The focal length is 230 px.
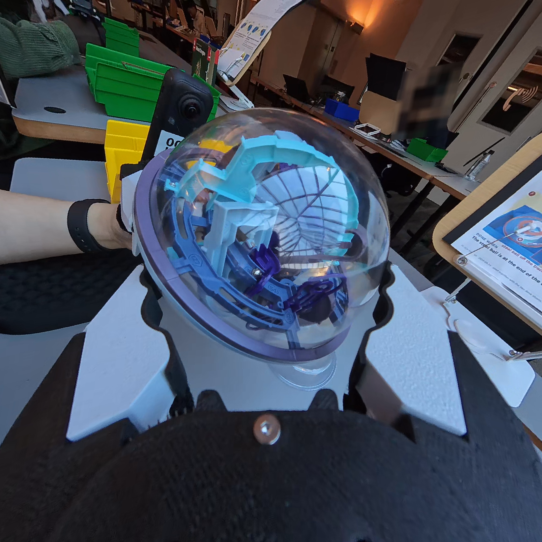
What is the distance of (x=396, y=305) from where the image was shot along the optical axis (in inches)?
3.53

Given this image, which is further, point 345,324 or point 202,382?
point 202,382

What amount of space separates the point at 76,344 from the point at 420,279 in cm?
65.0

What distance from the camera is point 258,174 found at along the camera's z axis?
0.11 m

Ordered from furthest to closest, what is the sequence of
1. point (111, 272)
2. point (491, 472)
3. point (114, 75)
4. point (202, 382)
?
point (114, 75), point (111, 272), point (202, 382), point (491, 472)

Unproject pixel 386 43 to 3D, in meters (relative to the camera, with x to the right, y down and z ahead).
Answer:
(2.341, -4.599, 4.594)

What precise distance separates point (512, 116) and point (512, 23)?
3.640 ft

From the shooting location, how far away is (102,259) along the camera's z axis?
0.32 metres

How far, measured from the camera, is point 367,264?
11.5 centimetres

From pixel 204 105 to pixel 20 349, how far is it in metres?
0.31

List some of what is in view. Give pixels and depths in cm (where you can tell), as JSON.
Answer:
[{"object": "maze ball", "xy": [293, 205], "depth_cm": 10.9}, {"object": "small steel ball", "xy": [257, 272], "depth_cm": 10.5}, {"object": "clear ring stand", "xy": [305, 372]}, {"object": "black wristband", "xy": [79, 226], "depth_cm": 26.2}, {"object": "yellow bin", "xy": [123, 152], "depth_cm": 48.0}]

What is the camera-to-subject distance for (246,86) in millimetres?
3591

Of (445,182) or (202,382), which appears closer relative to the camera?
(202,382)

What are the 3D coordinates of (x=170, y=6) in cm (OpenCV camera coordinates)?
(-186.8, -492.9, 424.4)

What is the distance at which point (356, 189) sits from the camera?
0.12 metres

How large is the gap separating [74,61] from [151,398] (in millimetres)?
1101

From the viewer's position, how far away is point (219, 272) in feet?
0.34

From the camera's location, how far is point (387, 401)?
62 millimetres
